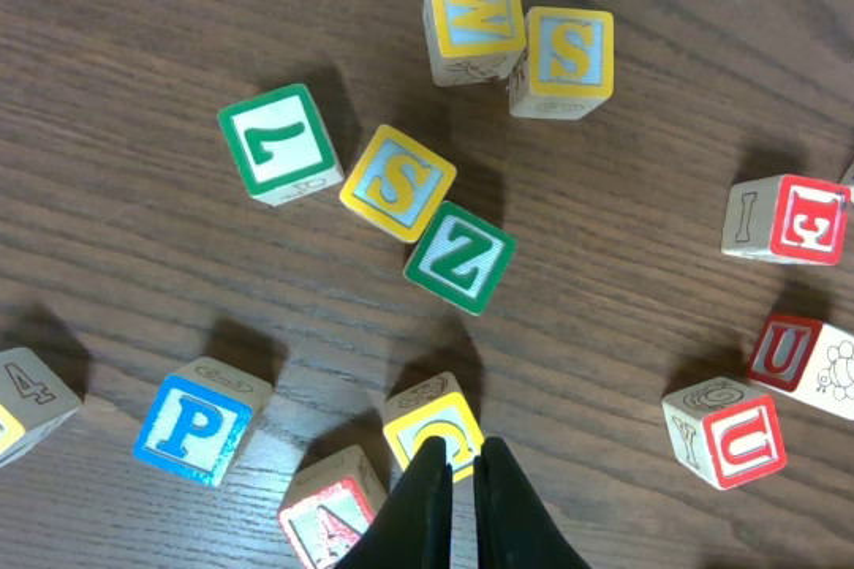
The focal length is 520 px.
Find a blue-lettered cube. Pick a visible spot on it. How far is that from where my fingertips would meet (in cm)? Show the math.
Where the fingertips would meet: pixel (454, 466), depth ≈ 9.5 cm
Blue-lettered cube: pixel (211, 402), depth ≈ 16.7 cm
Forward = object depth - fingertip depth = 16.7 - 9.5 = 7.2 cm
Right of the fingertips ≈ -8.0 cm
Down from the fingertips ≈ 0.5 cm
Straight-line distance = √(forward² + right² + down²) = √(7.2² + (-8.0)² + 0.5²) = 10.8 cm
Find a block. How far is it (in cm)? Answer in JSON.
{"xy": [562, 73], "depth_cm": 17.6}
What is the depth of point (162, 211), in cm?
19.0
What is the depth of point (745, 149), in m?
0.217
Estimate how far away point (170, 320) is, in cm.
19.3
